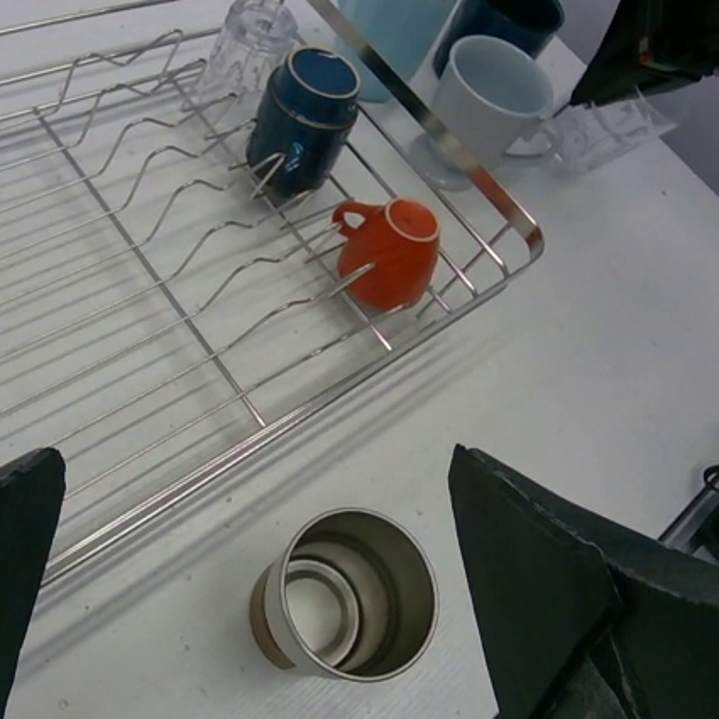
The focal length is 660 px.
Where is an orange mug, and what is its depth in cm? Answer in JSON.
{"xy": [395, 239], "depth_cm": 41.1}
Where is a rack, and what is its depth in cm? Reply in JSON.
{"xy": [93, 291], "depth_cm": 42.4}
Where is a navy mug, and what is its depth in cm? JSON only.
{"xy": [506, 4], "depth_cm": 61.7}
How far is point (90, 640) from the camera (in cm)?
33.4
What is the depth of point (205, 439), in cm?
40.0
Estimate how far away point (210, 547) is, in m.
0.372
